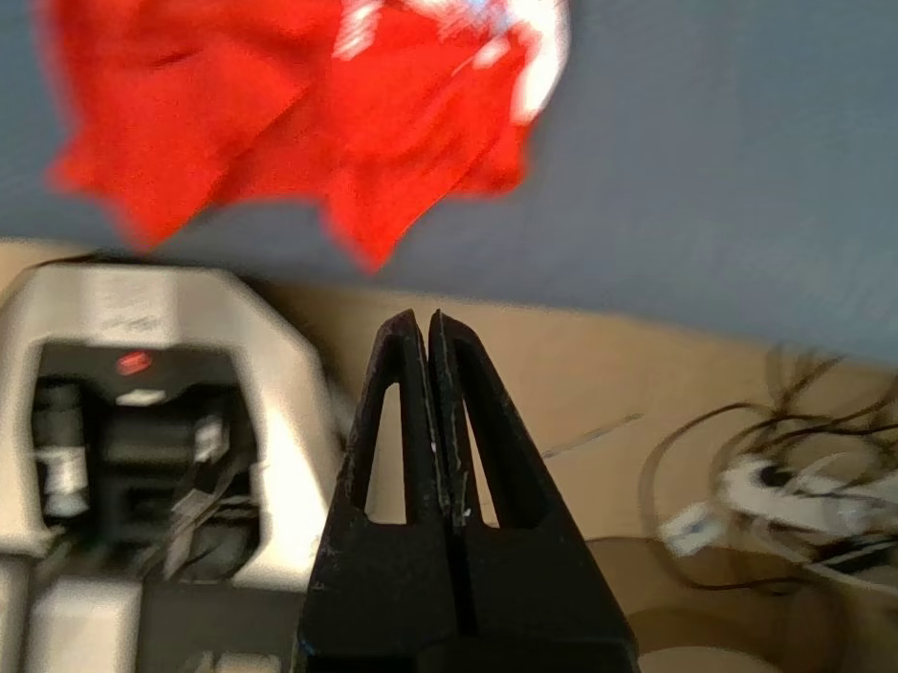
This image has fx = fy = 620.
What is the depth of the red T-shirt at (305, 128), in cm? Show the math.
Real size ≈ 27.3 cm
Edge pixels: (72, 128), (531, 128)
Size in the image = 531 - 72 = 459 px
Depth = focal length · real size / size in the image = 620 · 27.3 / 459 = 36.9 cm
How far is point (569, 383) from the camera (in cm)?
94.0
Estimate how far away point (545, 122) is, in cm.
36.8
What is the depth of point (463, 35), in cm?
33.0
